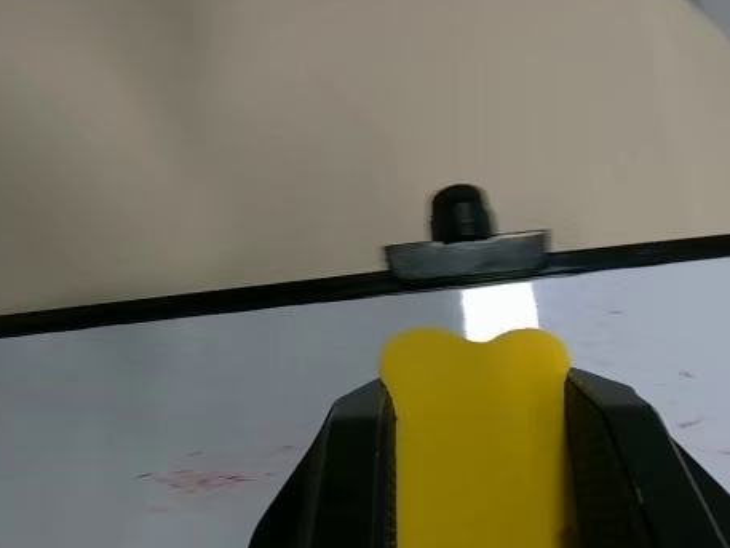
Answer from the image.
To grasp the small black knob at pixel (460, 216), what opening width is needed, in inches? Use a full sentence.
Measured across, the small black knob at pixel (460, 216) comes to 0.5 in.
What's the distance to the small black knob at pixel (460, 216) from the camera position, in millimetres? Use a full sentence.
From the viewpoint of this photo, the small black knob at pixel (460, 216) is 125 mm away.
